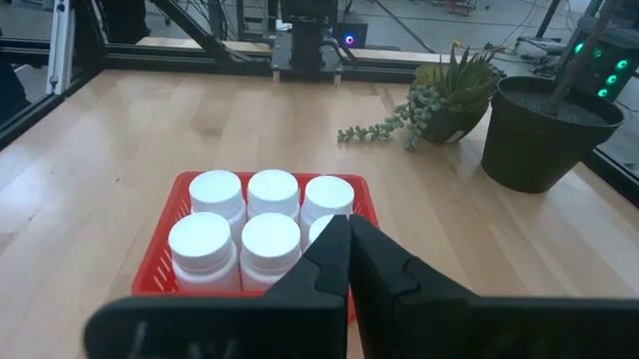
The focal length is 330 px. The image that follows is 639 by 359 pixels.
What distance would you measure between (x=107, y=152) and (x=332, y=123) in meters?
0.284

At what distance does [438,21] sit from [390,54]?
4.208 metres

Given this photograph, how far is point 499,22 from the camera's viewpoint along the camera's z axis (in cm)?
435.4

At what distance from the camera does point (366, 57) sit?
658 millimetres

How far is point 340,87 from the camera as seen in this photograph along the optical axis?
22.55 inches

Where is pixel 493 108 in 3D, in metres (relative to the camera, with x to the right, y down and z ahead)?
(0.194, -0.080, 0.363)

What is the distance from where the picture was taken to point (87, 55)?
1.741 feet

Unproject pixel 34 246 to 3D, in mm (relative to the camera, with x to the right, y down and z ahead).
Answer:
(-234, 55, 265)

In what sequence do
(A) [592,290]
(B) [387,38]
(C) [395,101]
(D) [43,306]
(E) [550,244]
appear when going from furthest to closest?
(B) [387,38], (C) [395,101], (E) [550,244], (A) [592,290], (D) [43,306]

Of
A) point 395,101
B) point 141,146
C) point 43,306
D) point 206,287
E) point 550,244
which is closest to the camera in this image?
point 206,287

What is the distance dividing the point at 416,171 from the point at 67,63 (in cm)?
53.3

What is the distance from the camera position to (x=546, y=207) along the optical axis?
14.05 inches

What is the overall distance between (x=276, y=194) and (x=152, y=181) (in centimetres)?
17.7

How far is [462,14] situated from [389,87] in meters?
4.988

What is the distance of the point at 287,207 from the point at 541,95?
34.8cm

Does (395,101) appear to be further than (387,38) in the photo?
No

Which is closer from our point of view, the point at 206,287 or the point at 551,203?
the point at 206,287

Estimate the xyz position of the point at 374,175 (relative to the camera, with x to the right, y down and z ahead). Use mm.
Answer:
(64, -5, 379)

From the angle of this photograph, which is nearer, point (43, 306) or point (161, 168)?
point (43, 306)

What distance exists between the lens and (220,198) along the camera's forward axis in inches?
8.85

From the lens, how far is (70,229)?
28.1 cm

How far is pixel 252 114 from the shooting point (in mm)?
470

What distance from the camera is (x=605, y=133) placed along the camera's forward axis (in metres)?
0.311
